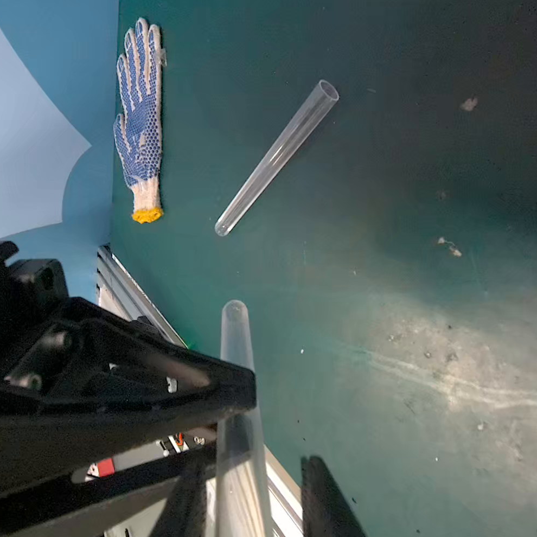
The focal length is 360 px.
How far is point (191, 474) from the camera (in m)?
0.086
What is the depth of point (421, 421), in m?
0.194
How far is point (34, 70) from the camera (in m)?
0.499
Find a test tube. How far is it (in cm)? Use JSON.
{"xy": [323, 97], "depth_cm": 22.8}
